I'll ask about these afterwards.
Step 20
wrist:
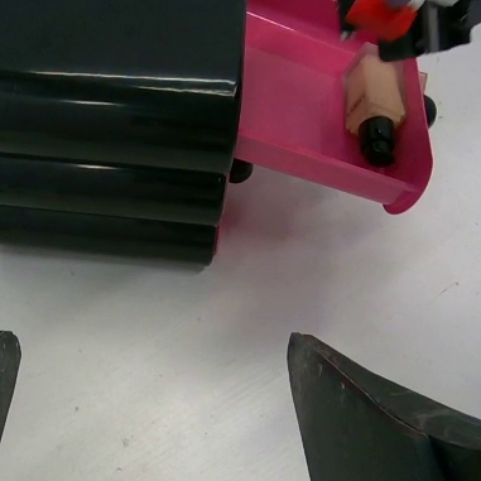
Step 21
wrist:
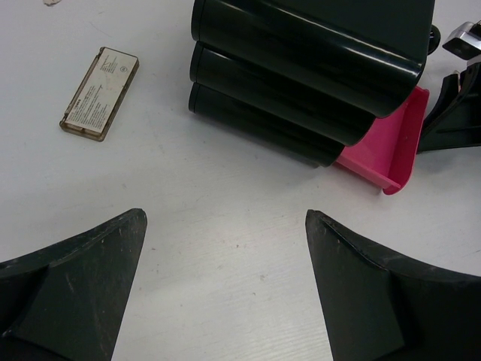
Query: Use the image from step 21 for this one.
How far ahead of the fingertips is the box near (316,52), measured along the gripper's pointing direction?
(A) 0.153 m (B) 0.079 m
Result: A
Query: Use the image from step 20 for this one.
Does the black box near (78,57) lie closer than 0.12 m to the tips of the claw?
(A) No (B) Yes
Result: A
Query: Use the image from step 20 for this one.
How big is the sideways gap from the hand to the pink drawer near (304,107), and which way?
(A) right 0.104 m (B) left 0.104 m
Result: A
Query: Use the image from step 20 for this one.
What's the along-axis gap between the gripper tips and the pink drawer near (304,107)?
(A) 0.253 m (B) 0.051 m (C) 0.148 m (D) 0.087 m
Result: A
